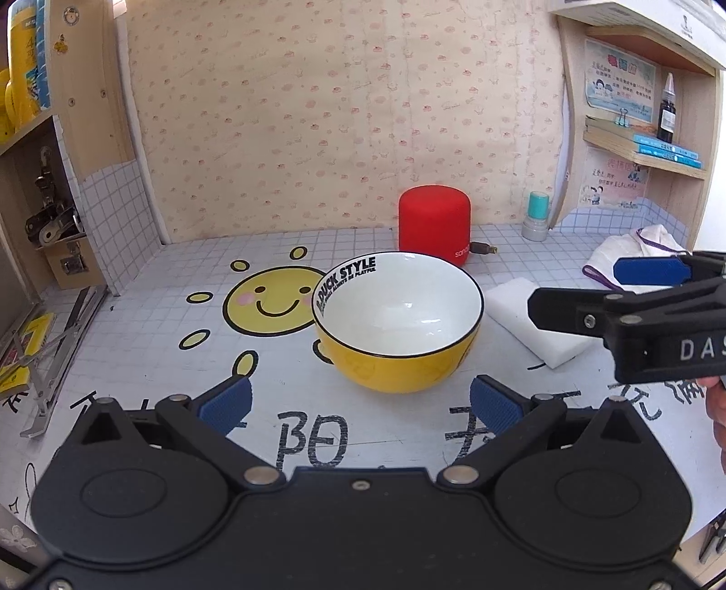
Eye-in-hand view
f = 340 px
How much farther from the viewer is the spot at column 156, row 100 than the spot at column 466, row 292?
4.0 inches
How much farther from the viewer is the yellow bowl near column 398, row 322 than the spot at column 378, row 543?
9.1 inches
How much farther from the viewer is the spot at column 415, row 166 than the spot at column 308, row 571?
14.8 inches
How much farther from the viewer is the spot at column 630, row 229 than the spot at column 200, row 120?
2.3 inches
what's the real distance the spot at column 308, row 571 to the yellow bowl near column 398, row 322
9.5 inches
